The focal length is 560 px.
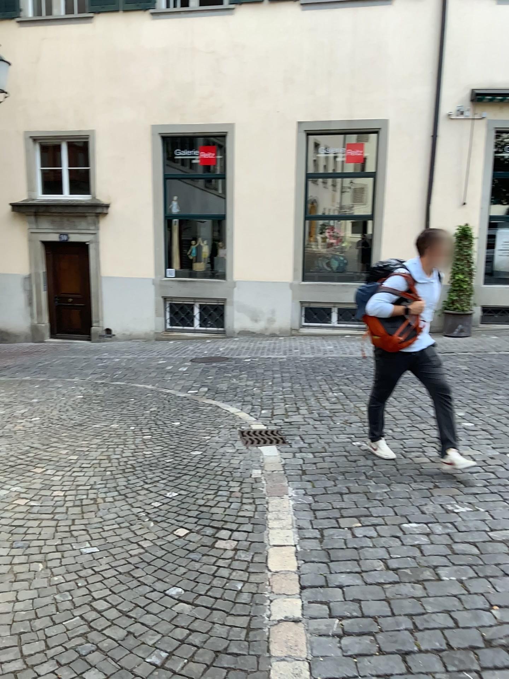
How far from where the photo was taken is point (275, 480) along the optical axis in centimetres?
392

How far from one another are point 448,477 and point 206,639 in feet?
7.32

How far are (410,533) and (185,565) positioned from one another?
4.02 feet

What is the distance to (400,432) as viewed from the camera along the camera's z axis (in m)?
4.82

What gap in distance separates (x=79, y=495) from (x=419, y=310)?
2.62 metres

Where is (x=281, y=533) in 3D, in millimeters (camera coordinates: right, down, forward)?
(140, 1079, 3111)

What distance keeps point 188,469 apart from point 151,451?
0.53m

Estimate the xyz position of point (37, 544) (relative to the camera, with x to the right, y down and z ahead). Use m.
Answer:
(-1.14, 1.08, 2.95)

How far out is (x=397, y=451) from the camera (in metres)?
4.38

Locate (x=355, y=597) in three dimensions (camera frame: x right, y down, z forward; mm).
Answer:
(436, 1134, 2467)

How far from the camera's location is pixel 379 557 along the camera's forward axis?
2811 millimetres

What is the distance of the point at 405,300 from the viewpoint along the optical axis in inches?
154

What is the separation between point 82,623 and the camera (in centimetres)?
229

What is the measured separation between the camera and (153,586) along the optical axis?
257cm

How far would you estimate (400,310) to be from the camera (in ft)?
12.9

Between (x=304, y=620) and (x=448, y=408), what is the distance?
221 centimetres

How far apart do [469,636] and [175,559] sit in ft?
4.54

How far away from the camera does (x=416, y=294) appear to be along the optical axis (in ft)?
13.0
